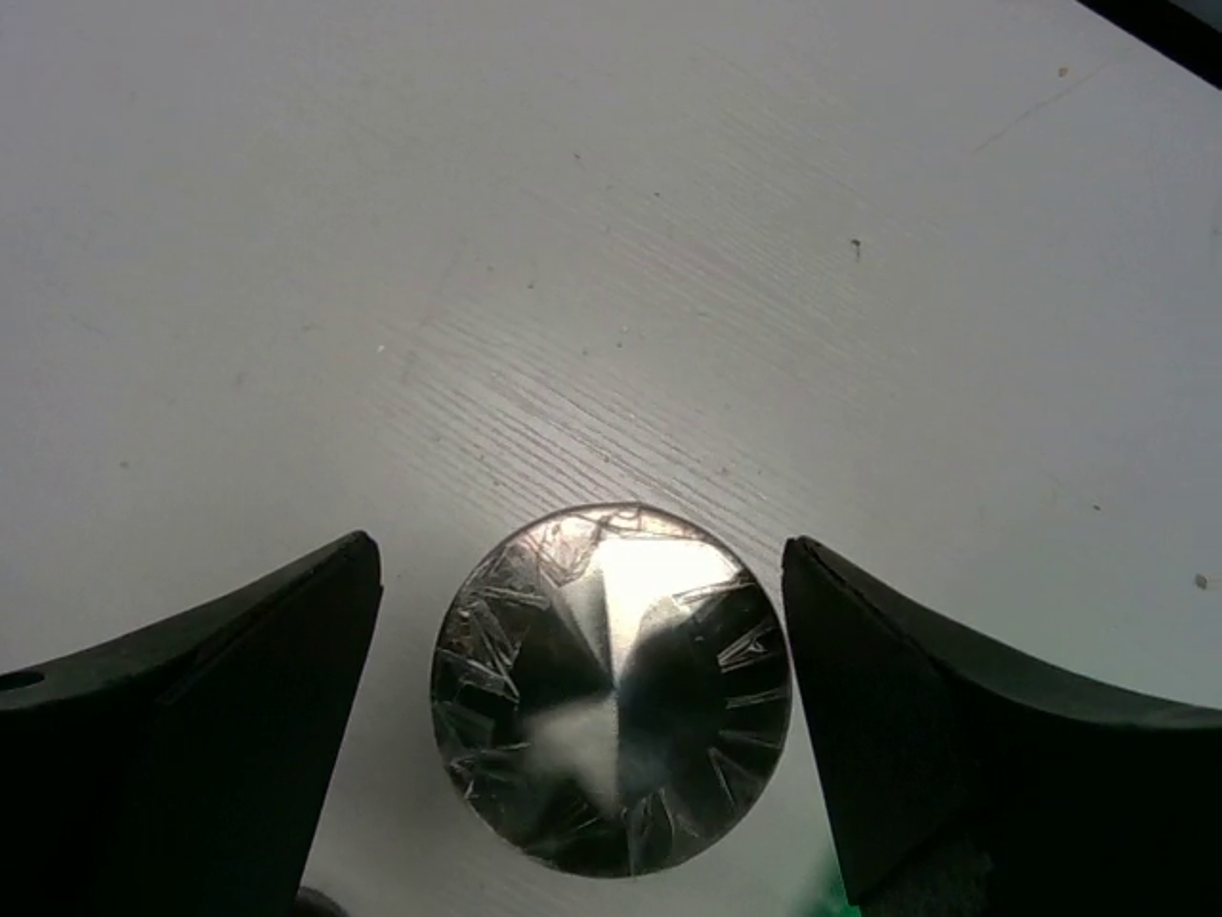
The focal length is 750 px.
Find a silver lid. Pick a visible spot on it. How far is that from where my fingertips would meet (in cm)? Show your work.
Where the fingertips would meet: pixel (579, 553), depth ≈ 14.9 cm
Silver lid: pixel (613, 660), depth ≈ 13.7 cm
Ahead = object depth − fingertip depth = 13.7 − 14.9 = -1.2 cm
Right of the fingertips ≈ 0.7 cm
Down from the fingertips ≈ 1.8 cm
Total distance = √(ahead² + right² + down²) = √((-1.2)² + 0.7² + 1.8²) = 2.3 cm
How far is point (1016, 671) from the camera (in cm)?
8.2
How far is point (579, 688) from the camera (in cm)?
13.6
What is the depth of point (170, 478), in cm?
28.0
